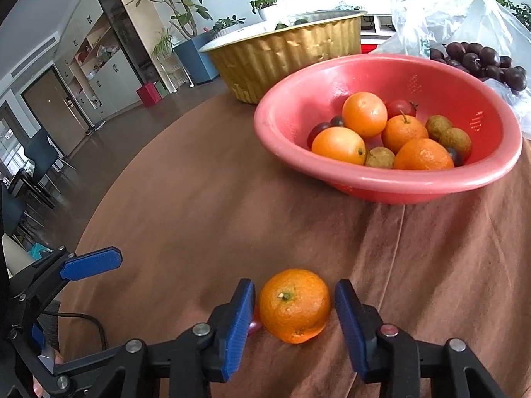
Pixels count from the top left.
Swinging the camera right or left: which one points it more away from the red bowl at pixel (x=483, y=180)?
left
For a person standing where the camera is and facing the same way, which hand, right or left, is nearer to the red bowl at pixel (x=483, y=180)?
right
